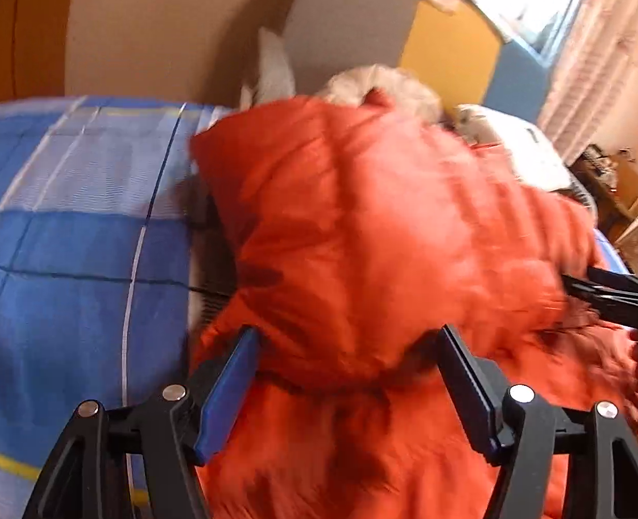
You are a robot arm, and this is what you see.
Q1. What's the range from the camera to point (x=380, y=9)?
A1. Approximately 0.741 meters.

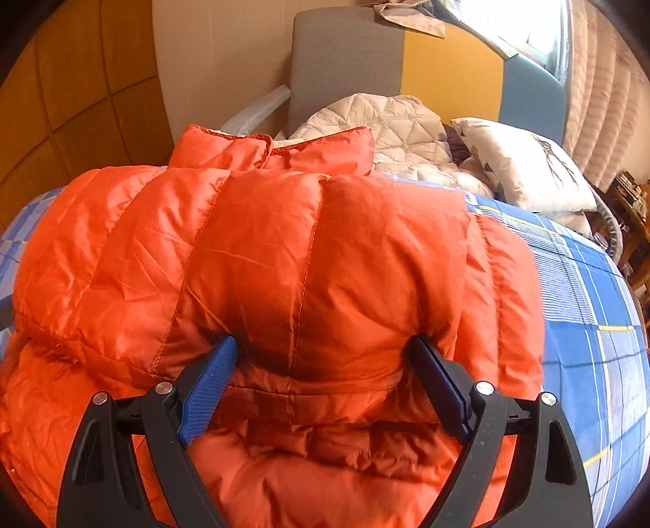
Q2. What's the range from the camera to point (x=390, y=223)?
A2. Approximately 0.102 meters.

